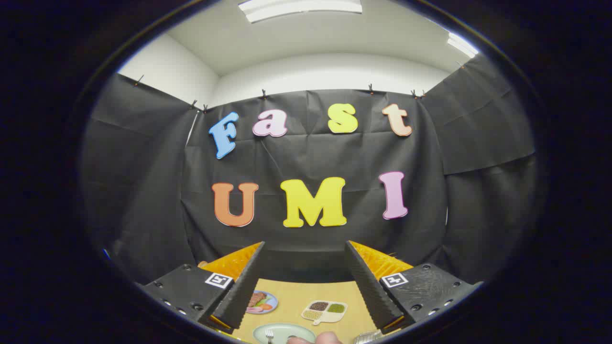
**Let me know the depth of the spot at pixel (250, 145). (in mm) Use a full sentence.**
The spot at pixel (250, 145) appears at a camera distance of 909 mm.

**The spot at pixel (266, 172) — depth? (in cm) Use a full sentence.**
The z-distance from the camera to the spot at pixel (266, 172) is 86.8 cm.

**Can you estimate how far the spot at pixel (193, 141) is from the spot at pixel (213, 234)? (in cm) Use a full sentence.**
A string stretched from the spot at pixel (213, 234) to the spot at pixel (193, 141) would measure 77.5 cm.

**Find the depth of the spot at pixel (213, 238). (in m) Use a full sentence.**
From where the picture was taken, the spot at pixel (213, 238) is about 0.756 m away.

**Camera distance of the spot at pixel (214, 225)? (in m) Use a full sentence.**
In camera coordinates, the spot at pixel (214, 225) has a depth of 0.784 m.

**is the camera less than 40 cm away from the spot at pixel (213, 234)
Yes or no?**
no

